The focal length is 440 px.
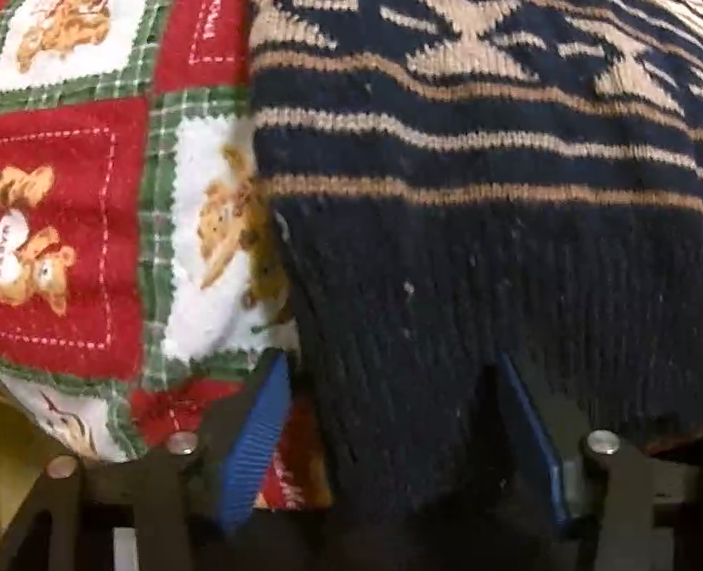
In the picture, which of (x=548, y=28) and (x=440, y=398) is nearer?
(x=440, y=398)

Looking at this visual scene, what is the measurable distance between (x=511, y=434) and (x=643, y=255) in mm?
77

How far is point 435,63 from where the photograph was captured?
12.2cm

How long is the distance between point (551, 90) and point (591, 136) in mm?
21

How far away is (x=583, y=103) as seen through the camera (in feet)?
0.415

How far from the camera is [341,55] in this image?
0.112 metres

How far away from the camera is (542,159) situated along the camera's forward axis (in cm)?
11.9

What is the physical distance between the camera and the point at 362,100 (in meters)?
0.111

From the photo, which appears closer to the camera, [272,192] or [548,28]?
[272,192]

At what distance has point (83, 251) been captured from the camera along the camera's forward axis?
118 mm

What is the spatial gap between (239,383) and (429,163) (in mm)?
82

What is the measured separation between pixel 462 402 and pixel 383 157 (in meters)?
0.067

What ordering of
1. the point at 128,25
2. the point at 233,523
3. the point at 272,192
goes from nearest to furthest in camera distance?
the point at 233,523 → the point at 272,192 → the point at 128,25

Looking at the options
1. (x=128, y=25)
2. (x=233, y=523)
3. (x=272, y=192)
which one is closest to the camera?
(x=233, y=523)

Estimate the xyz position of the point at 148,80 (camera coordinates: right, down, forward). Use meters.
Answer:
(-0.070, -0.066, 0.124)

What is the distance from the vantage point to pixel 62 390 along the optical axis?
122mm

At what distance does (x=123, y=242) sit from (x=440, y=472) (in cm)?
11.2

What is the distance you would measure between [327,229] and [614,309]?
0.295 ft

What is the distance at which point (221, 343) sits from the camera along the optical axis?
4.67 inches

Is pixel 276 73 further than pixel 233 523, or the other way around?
pixel 276 73

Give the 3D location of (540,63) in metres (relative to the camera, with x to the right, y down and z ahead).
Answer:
(0.065, -0.077, 0.127)

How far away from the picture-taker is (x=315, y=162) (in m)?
0.106

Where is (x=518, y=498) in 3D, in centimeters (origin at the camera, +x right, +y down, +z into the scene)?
(4.7, 6.4, 11.0)
